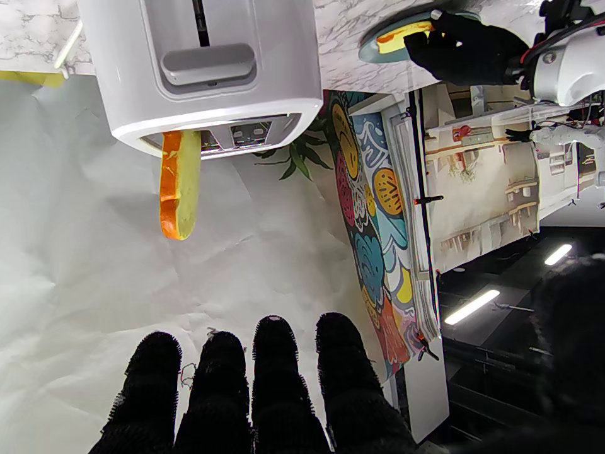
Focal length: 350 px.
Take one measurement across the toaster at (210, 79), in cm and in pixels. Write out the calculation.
Real size ≈ 12.4 cm
Endpoints: (97, 79), (320, 79)
Size in the image = 320 - 97 = 223 px
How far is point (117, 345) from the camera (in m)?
0.765
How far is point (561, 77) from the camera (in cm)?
34.9
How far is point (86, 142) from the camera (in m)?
0.811
